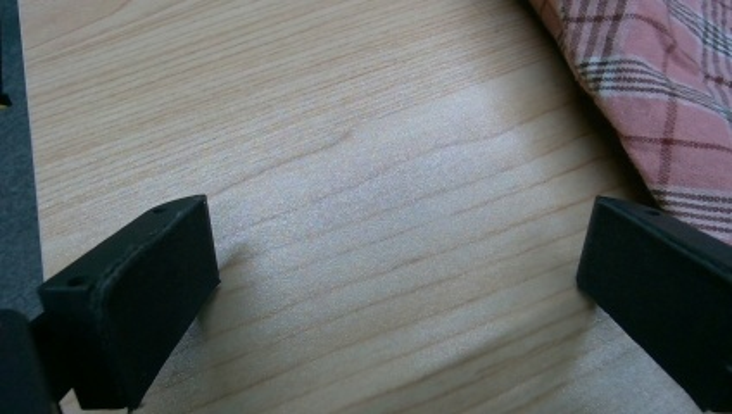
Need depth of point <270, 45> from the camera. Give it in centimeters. about 13.0 cm
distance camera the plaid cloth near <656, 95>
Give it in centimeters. about 9.1 cm
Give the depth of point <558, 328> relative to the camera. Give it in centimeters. about 9.3 cm
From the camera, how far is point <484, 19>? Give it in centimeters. about 13.5 cm
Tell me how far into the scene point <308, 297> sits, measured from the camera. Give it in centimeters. about 9.6 cm
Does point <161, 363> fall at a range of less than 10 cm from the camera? yes
